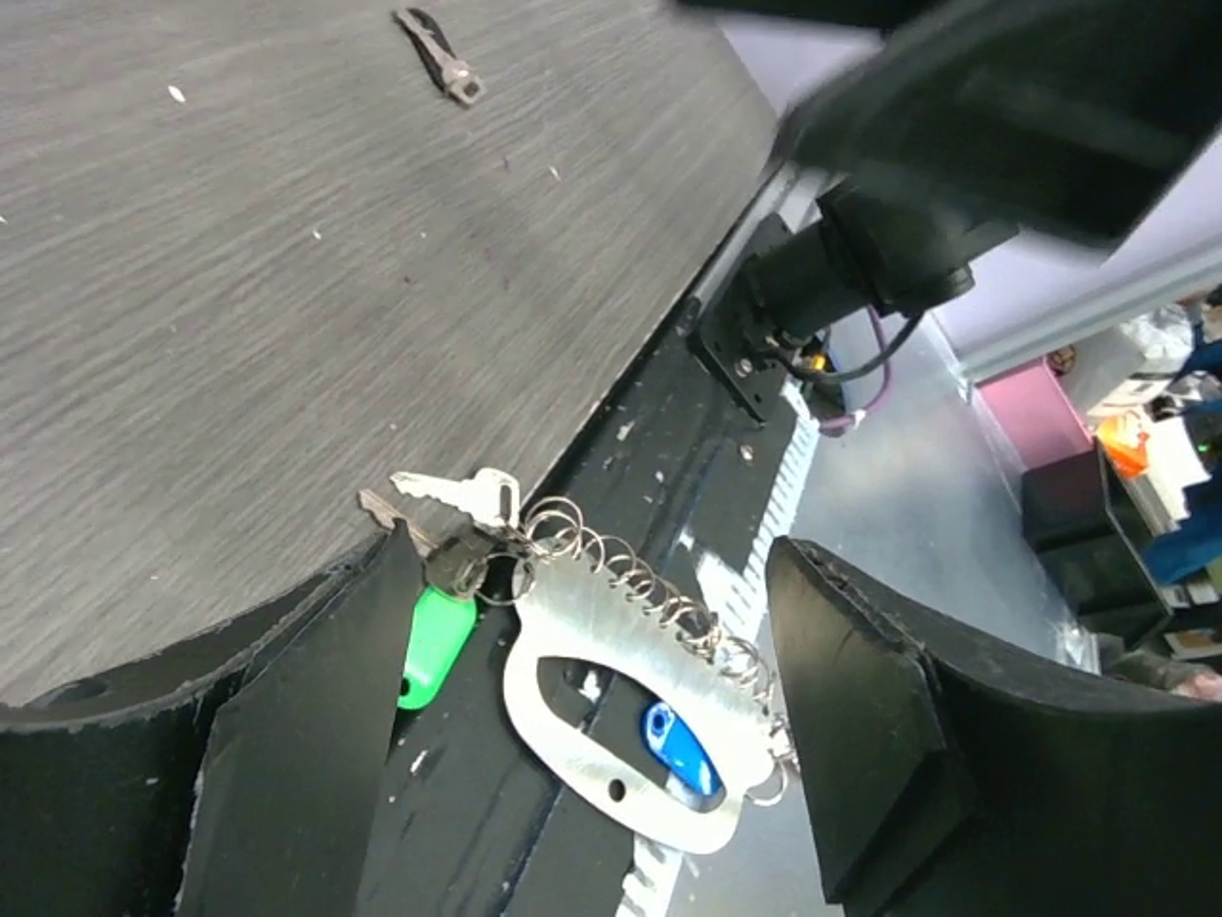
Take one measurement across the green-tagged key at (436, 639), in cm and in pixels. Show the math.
Actual size ≈ 3.8 cm
Opposite edges: (416, 709), (450, 597)
Size in the image = √((450 - 416)² + (709 - 597)²) = 117 px
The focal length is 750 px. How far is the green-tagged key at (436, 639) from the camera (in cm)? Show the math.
Depth = focal length · actual size / size in the image = 750 · 3.8 / 117 = 24.4 cm
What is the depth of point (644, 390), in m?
0.382
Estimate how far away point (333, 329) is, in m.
0.266
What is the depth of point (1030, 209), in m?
0.163
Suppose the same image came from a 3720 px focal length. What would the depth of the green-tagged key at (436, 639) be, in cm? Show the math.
Depth = focal length · actual size / size in the image = 3720 · 3.8 / 117 = 120.8 cm
